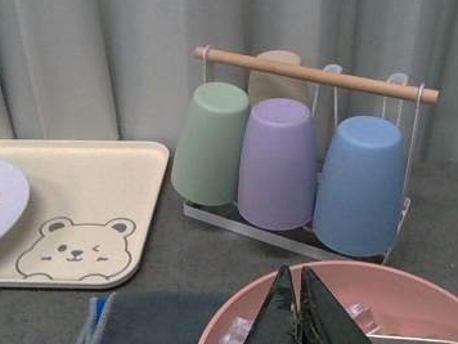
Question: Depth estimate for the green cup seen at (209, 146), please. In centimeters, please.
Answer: 48.2 centimeters

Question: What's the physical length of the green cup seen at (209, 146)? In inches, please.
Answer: 4.8 inches

